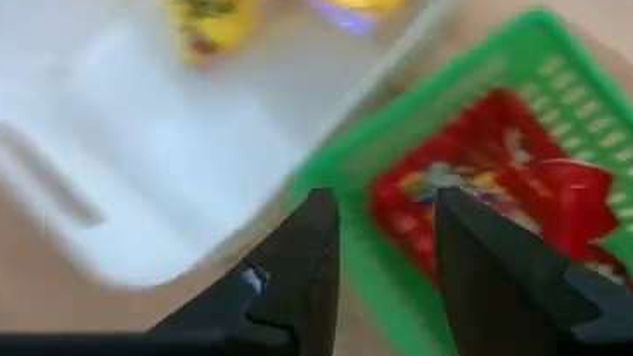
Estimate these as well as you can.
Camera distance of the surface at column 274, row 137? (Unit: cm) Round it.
approximately 25 cm

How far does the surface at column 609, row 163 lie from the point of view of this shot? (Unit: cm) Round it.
approximately 21 cm

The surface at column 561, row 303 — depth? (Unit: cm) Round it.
approximately 6 cm

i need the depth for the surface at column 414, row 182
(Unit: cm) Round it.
approximately 22 cm

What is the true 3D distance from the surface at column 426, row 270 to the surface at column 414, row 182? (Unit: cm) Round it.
approximately 3 cm

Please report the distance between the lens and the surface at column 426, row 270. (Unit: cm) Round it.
approximately 22 cm

